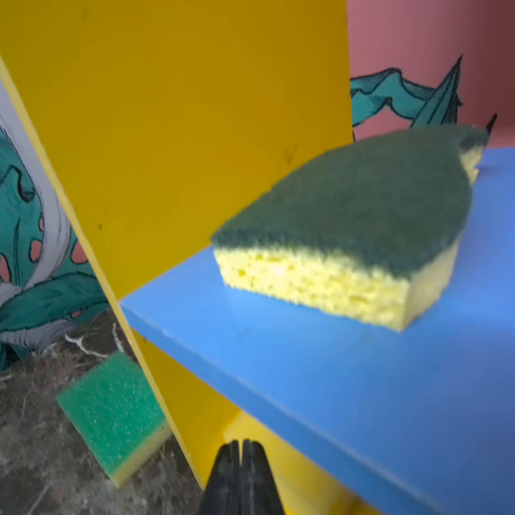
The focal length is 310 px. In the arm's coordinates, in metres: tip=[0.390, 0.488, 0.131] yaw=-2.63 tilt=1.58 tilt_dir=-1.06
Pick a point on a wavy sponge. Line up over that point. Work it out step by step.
Wavy sponge: at (343, 244)
Spot straight below the gripper: (234, 458)
Gap right in the image ~ 0.040 m
Gap up in the image ~ 0.008 m
Image right, in the arm's axes = (cos(yaw), sin(yaw)) = (cos(-2.63), sin(-2.63)) = (-0.872, -0.490)
Image up, in the arm's axes = (-sin(yaw), cos(yaw)) = (0.490, -0.872)
Move = gap right * image right + gap up * image up = 0.040 * (-0.872, -0.490) + 0.008 * (0.490, -0.872) = (-0.031, -0.027) m
Goal = tip + move = (0.390, 0.488) + (-0.031, -0.027) = (0.359, 0.461) m
Distance to move = sqrt((-0.031)**2 + (-0.027)**2) = 0.041 m
Lined up before the move (within 0.02 m)? 0.041 >= 0.02, so no
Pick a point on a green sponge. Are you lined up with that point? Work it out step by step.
Green sponge: at (109, 403)
Spot straight below the gripper: (234, 458)
Gap right in the image ~ -0.129 m
Gap up in the image ~ 0.131 m
Image right, in the arm's axes = (cos(yaw), sin(yaw)) = (cos(-2.63), sin(-2.63)) = (-0.872, -0.490)
Image up, in the arm's axes = (-sin(yaw), cos(yaw)) = (0.490, -0.872)
Move = gap right * image right + gap up * image up = -0.129 * (-0.872, -0.490) + 0.131 * (0.490, -0.872) = (0.177, -0.051) m
Goal = tip + move = (0.390, 0.488) + (0.177, -0.051) = (0.567, 0.437) m
Distance to move = sqrt(0.177**2 + (-0.051)**2) = 0.184 m
Lined up (within 0.02 m)? 0.184 >= 0.02, so no
